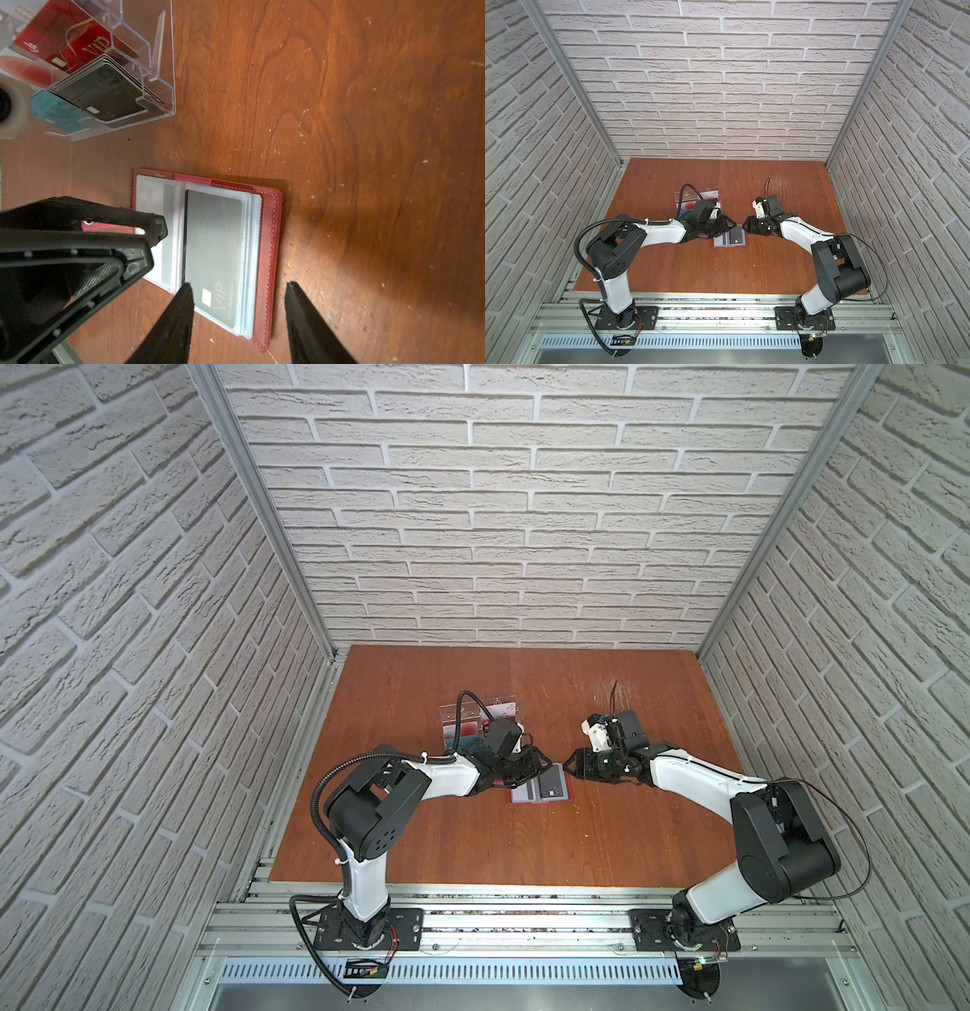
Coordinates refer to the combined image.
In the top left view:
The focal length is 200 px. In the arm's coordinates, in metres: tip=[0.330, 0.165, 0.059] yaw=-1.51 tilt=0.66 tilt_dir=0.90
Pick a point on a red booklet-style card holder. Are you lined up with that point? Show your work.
Red booklet-style card holder: pixel (270, 252)
Where the gripper would land, going straight down: (270, 258)
Error right in the picture ≈ -0.001 m
Error up in the picture ≈ 0.004 m
Picture right, in the arm's axes = (cos(yaw), sin(yaw)) = (cos(-1.51), sin(-1.51)) = (0.061, -0.998)
Picture up, in the arm's axes = (-sin(yaw), cos(yaw)) = (0.998, 0.061)
Move = error right * picture right + error up * picture up = -0.001 * (0.061, -0.998) + 0.004 * (0.998, 0.061) = (0.004, 0.001) m
Goal = tip + move = (0.330, 0.165) + (0.004, 0.001) = (0.334, 0.166) m
Length of the move = sqrt(0.004^2 + 0.001^2) = 0.004 m
Lined up (within 0.02 m)? 0.004 < 0.02, so yes
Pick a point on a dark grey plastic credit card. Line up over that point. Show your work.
Dark grey plastic credit card: pixel (213, 252)
Where the gripper would land, going straight down: (270, 258)
Error right in the picture ≈ -0.045 m
Error up in the picture ≈ -0.004 m
Picture right, in the arm's axes = (cos(yaw), sin(yaw)) = (cos(-1.51), sin(-1.51)) = (0.061, -0.998)
Picture up, in the arm's axes = (-sin(yaw), cos(yaw)) = (0.998, 0.061)
Move = error right * picture right + error up * picture up = -0.045 * (0.061, -0.998) + (-0.004) * (0.998, 0.061) = (-0.007, 0.045) m
Goal = tip + move = (0.330, 0.165) + (-0.007, 0.045) = (0.323, 0.210) m
Length of the move = sqrt((-0.007)^2 + 0.045^2) = 0.046 m
Lined up to begin with (within 0.02 m)? 0.046 >= 0.02, so no
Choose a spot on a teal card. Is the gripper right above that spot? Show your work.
Teal card: pixel (54, 110)
Where the gripper would land, going straight down: (270, 258)
Error right in the picture ≈ -0.236 m
Error up in the picture ≈ 0.114 m
Picture right, in the arm's axes = (cos(yaw), sin(yaw)) = (cos(-1.51), sin(-1.51)) = (0.061, -0.998)
Picture up, in the arm's axes = (-sin(yaw), cos(yaw)) = (0.998, 0.061)
Move = error right * picture right + error up * picture up = -0.236 * (0.061, -0.998) + 0.114 * (0.998, 0.061) = (0.099, 0.242) m
Goal = tip + move = (0.330, 0.165) + (0.099, 0.242) = (0.429, 0.407) m
Length of the move = sqrt(0.099^2 + 0.242^2) = 0.261 m
Lined up (within 0.02 m)? 0.261 >= 0.02, so no
